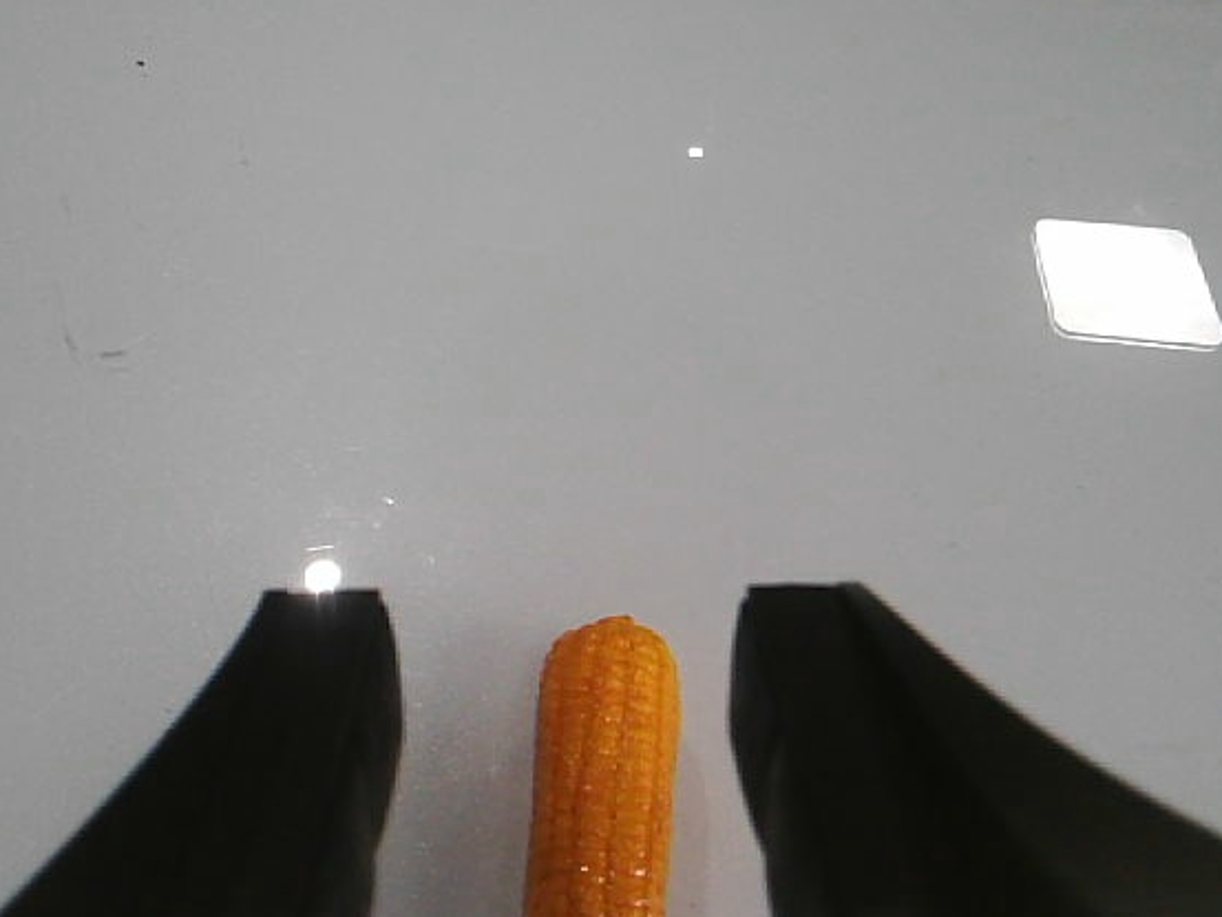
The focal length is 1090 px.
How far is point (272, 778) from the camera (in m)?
0.085
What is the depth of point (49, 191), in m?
0.540
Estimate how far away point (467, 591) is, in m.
0.396
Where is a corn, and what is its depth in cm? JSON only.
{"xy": [606, 719], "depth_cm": 31.8}
